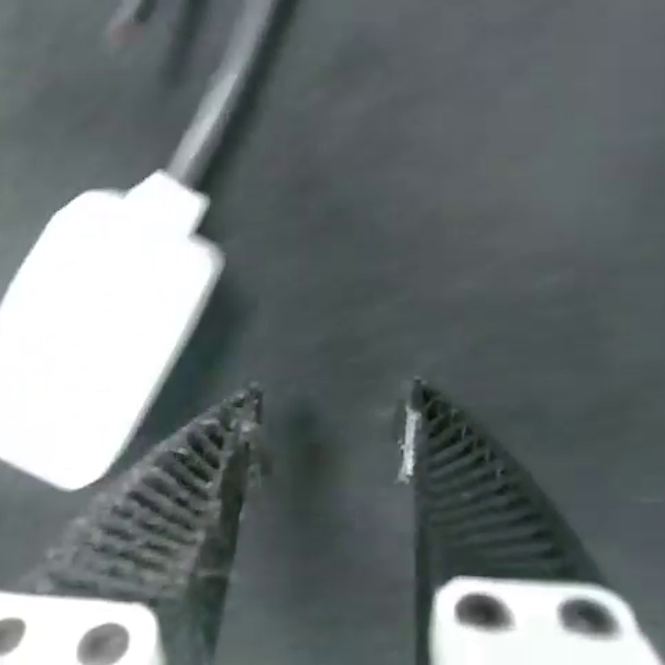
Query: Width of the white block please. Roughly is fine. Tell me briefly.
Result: roughly 3 centimeters
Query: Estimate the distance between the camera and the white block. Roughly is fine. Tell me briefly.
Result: I'd say 12 centimeters.
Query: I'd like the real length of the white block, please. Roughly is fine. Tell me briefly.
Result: I make the white block about 6 centimeters.
